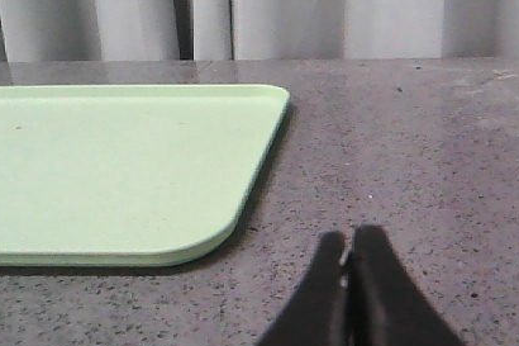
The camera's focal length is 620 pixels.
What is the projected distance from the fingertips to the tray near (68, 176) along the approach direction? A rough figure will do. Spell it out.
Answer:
twenty-six centimetres
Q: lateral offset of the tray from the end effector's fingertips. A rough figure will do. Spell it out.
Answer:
eighteen centimetres to the left
